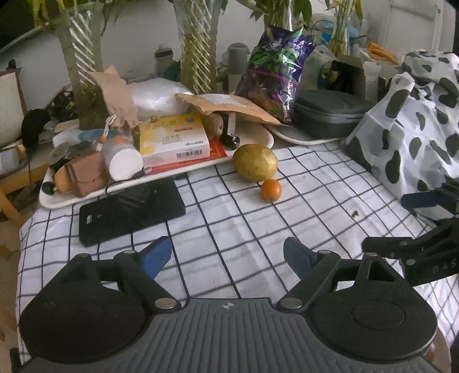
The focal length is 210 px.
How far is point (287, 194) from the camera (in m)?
0.30
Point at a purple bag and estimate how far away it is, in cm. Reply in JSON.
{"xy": [275, 70], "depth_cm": 35.5}
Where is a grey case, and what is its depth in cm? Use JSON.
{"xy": [330, 116], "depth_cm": 34.9}
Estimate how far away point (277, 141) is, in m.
0.39
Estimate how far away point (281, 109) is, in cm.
38.0
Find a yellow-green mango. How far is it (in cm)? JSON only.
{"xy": [254, 166], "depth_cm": 28.2}
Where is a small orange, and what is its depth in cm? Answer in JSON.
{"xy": [270, 190], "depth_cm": 27.6}
